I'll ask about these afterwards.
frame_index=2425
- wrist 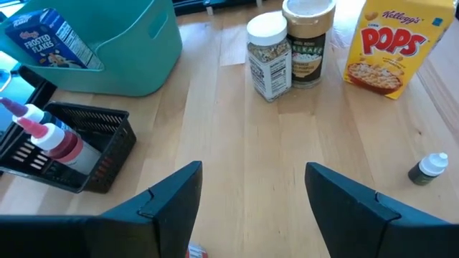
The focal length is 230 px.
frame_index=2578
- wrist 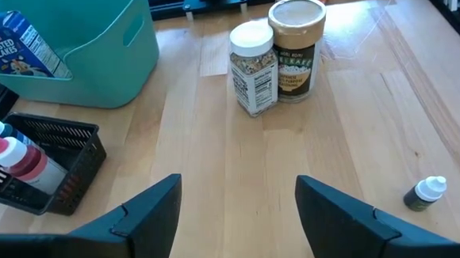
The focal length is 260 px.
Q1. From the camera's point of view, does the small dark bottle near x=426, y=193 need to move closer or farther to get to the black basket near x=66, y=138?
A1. Farther.

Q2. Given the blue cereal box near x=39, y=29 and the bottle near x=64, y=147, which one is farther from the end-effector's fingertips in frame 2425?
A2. The blue cereal box.

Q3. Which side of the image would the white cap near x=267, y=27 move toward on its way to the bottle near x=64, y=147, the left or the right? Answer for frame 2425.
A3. Left.

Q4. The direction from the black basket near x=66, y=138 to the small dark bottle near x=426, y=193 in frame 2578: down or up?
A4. Down.

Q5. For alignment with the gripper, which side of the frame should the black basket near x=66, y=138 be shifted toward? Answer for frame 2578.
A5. Right.

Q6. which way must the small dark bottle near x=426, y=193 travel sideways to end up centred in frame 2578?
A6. Left.

